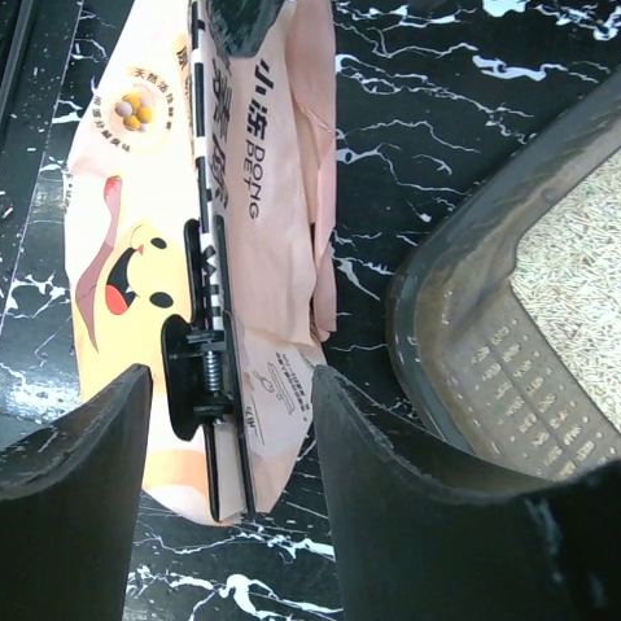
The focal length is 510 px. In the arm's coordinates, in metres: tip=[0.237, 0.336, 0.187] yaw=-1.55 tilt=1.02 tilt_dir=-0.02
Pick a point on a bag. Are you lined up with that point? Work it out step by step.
Bag: pixel (180, 144)
Spot straight below the gripper: (232, 381)
Error right in the image ≈ -0.019 m
Error up in the image ≈ 0.101 m
Image right, in the arm's axes = (cos(yaw), sin(yaw)) = (cos(-1.55), sin(-1.55)) = (0.021, -1.000)
Image up, in the arm's axes = (-sin(yaw), cos(yaw)) = (1.000, 0.021)
Move = error right × image right + error up × image up = -0.019 × (0.021, -1.000) + 0.101 × (1.000, 0.021) = (0.101, 0.021) m
New position = tip + move = (0.237, 0.336) + (0.101, 0.021) = (0.338, 0.357) m
Distance to move = √(0.101² + 0.021²) = 0.103 m
Lined up (within 0.02 m)? 0.103 ≥ 0.02, so no
